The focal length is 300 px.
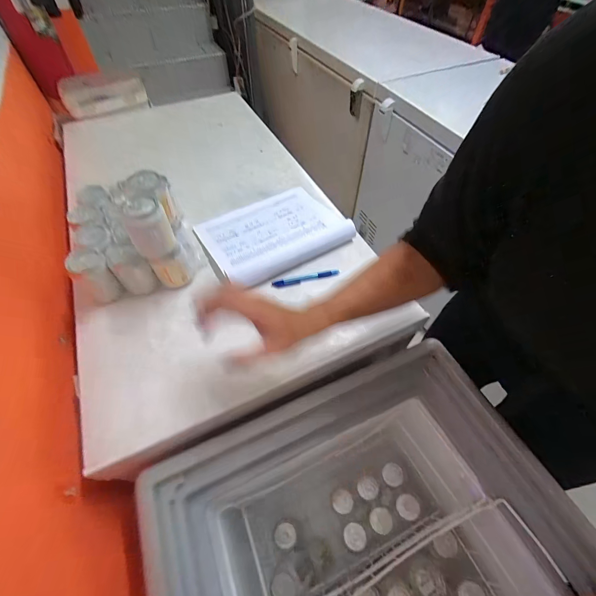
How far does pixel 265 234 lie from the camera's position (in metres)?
0.655

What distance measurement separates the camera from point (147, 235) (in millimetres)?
475

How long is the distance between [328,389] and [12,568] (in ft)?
1.600

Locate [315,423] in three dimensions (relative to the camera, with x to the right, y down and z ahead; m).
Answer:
(0.030, 0.215, 0.516)

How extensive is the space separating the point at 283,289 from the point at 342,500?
0.508 metres

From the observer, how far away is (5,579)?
0.385m

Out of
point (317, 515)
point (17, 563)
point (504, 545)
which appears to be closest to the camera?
point (17, 563)

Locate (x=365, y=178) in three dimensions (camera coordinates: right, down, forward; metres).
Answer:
(0.311, -0.549, 1.387)

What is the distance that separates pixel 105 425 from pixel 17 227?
0.907 metres

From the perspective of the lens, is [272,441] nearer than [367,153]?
Yes

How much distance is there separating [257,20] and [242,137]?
1306 millimetres

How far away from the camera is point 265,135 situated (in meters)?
0.914

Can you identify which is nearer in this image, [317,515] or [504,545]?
[504,545]

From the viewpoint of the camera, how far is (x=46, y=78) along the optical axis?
3.435ft

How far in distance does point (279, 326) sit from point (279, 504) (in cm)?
63.4

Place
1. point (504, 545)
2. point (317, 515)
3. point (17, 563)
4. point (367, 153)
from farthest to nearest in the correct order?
point (367, 153), point (317, 515), point (504, 545), point (17, 563)

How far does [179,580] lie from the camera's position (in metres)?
0.416

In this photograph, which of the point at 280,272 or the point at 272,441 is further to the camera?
the point at 280,272

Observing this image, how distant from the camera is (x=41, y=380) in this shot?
1.716 feet

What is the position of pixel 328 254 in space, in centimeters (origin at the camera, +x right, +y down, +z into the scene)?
(6.6, -9.2, 64.2)

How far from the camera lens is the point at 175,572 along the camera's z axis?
0.417 m

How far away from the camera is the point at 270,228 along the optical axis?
66.9 centimetres

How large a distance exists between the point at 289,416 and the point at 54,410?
40.5 centimetres
